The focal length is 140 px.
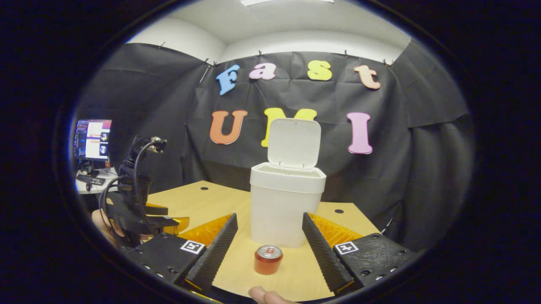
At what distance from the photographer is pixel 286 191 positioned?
32.6 cm

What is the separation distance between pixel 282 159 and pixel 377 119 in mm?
740

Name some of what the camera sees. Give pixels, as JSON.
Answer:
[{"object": "pop can", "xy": [268, 259]}]

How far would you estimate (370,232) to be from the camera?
1.254 feet

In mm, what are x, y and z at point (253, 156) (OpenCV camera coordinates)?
(-127, -1, 911)

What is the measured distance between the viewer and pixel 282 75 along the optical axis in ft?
2.930

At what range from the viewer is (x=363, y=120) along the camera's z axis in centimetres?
70.0

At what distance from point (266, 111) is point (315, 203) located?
2.592ft

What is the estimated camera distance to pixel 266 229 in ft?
1.153

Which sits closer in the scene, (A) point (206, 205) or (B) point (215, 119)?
(A) point (206, 205)

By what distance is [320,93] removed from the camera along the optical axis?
81.6cm

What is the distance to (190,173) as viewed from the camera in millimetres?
1036

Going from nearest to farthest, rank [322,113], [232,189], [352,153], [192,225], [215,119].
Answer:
[192,225] → [352,153] → [322,113] → [232,189] → [215,119]

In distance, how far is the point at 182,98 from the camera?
0.897 m

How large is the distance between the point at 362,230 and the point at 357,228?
0.033 metres

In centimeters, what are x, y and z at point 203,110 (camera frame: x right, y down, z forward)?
(-60.3, -45.7, 101.3)

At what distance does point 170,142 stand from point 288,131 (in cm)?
96.7

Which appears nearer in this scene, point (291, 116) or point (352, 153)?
point (352, 153)
